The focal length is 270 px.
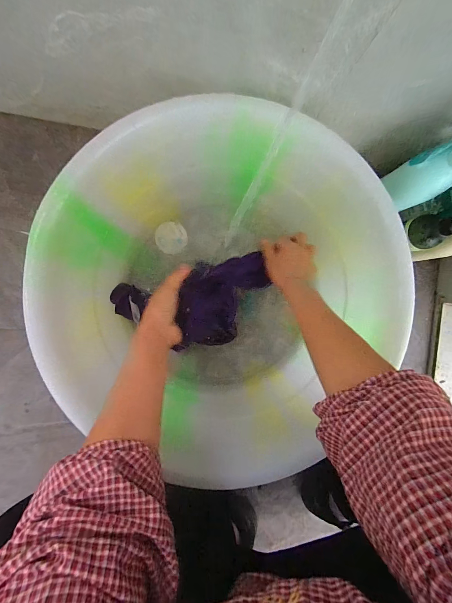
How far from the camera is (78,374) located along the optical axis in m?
0.371

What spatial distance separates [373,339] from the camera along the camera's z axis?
43.7 cm

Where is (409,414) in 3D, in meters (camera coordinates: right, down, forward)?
(0.150, 0.092, 0.218)

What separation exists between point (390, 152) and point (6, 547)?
68.8 cm

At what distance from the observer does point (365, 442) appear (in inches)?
9.24

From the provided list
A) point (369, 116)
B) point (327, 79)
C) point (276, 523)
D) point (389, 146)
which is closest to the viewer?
point (327, 79)

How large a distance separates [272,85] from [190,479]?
1.832 feet

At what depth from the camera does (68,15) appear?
11.46 inches

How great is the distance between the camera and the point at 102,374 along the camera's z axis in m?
0.409

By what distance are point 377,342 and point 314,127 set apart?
33.8 centimetres

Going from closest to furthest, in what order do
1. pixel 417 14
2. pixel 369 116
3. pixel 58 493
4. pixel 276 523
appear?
pixel 58 493 < pixel 417 14 < pixel 369 116 < pixel 276 523

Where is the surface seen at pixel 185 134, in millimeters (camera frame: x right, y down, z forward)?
(-60, -247, 394)

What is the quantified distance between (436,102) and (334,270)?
0.266 meters

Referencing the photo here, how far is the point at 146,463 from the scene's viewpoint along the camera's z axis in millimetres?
263

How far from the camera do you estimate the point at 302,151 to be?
1.364ft

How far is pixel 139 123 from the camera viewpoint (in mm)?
355

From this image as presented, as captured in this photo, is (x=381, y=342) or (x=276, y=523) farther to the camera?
(x=276, y=523)

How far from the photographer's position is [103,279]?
0.457m

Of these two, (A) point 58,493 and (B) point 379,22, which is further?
(B) point 379,22

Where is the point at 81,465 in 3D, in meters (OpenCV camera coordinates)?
(-0.126, 0.144, 0.233)

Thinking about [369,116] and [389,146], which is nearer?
[369,116]

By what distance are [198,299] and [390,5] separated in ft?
1.252

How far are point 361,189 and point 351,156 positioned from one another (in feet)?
0.162
